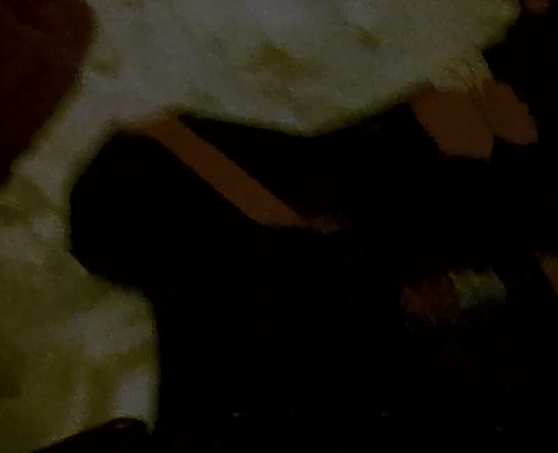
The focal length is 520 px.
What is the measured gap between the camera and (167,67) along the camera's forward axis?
0.45m

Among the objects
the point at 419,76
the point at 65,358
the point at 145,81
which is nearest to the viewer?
the point at 65,358

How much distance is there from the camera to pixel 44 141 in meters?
0.44

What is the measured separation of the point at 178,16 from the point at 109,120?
151mm

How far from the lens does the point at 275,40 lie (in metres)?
0.43

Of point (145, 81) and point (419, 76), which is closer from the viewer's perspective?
point (419, 76)

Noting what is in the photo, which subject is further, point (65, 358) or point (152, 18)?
point (152, 18)

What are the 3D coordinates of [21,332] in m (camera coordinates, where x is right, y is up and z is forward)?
(-0.113, -0.044, 0.203)

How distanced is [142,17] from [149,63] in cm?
9.9

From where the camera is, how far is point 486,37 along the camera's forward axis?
376mm

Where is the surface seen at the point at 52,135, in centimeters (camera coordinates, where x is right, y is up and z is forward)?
(-20.8, 8.6, 43.9)

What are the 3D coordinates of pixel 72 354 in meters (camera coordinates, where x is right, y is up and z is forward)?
(-0.088, -0.052, 0.201)

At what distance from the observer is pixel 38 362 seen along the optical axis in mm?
191

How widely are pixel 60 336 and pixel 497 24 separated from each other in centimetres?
39.2

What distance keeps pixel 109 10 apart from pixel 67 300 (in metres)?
0.45

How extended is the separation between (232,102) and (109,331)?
23.1cm

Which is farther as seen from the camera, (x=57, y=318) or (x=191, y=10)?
(x=191, y=10)

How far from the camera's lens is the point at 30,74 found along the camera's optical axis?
446 mm

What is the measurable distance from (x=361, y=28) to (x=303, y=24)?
5.3cm

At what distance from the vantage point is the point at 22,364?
187 mm

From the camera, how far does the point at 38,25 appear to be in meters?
0.48

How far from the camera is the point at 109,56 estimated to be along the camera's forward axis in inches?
19.33

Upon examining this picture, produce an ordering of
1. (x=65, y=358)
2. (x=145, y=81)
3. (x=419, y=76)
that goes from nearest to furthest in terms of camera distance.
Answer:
(x=65, y=358)
(x=419, y=76)
(x=145, y=81)
